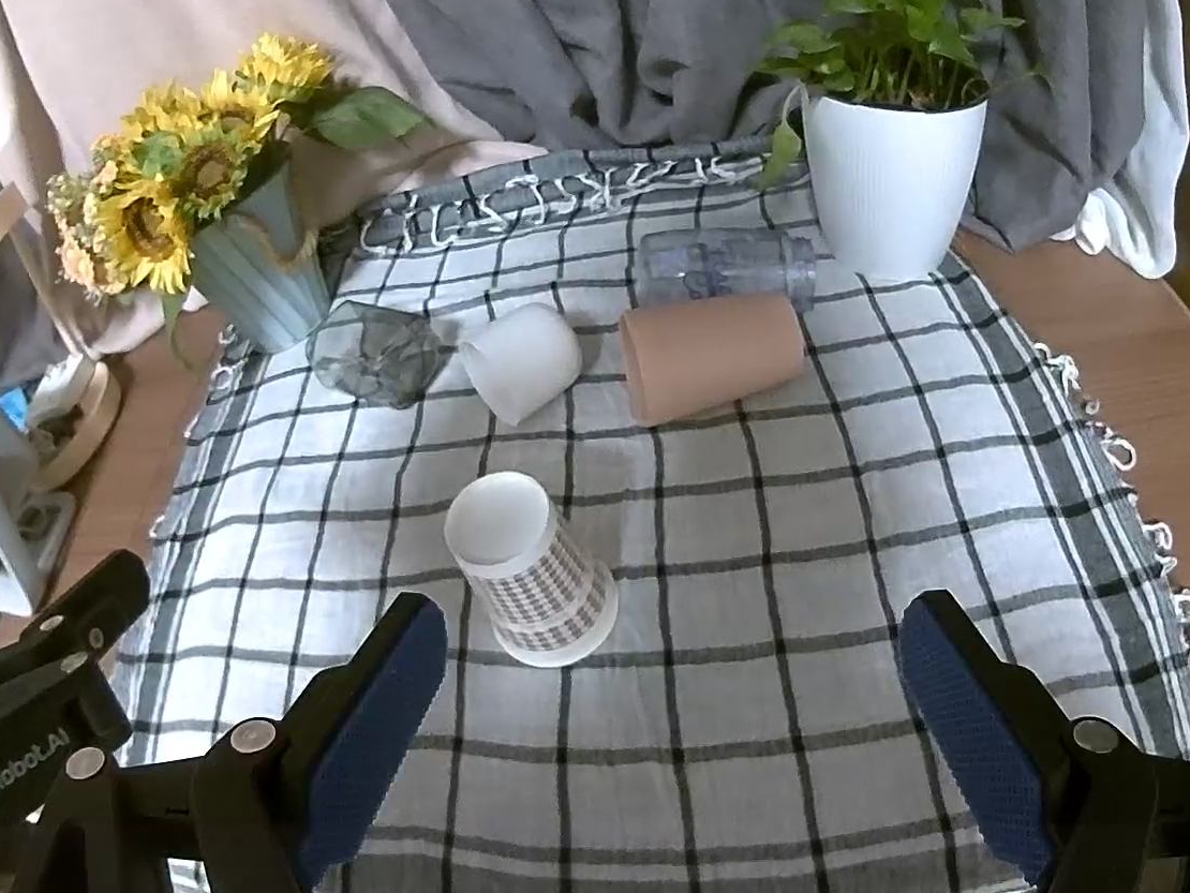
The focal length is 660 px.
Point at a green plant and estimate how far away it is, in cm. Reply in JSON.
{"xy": [879, 44], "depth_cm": 38.2}
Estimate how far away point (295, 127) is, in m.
0.49
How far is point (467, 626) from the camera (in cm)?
34.8
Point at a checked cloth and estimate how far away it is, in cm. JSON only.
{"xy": [737, 774], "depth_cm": 27.8}
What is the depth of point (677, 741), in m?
0.29
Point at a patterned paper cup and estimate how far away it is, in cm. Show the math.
Location: (552, 600)
Opposite edges: (475, 598), (576, 543)
Size in pixels = √((576 − 475)² + (598 − 543)²) = 115 px
Physical size ≈ 5.4 cm
Distance from the camera = focal length × physical size / size in pixels = 660 × 5.4 / 115 = 31.0 cm
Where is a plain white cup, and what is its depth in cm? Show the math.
Location: (522, 358)
Opposite edges: (477, 392), (573, 329)
Size in pixels = √((573 − 477)² + (392 − 329)²) = 115 px
Physical size ≈ 7.5 cm
Distance from the camera = focal length × physical size / size in pixels = 660 × 7.5 / 115 = 43.0 cm
